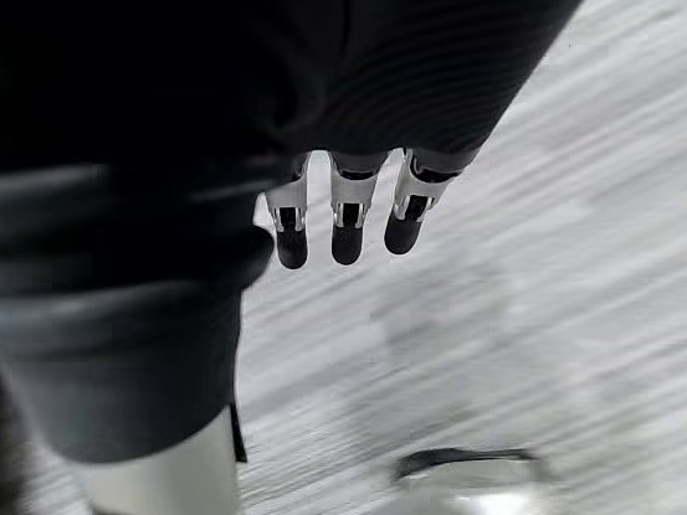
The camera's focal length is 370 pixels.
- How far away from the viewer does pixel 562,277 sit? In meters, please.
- 0.500m
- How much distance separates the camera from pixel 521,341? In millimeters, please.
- 490mm
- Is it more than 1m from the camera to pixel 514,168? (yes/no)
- No
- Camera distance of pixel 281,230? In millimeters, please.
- 148mm
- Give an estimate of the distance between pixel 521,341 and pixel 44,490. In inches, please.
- 32.5in
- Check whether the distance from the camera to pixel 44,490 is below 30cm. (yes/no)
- No
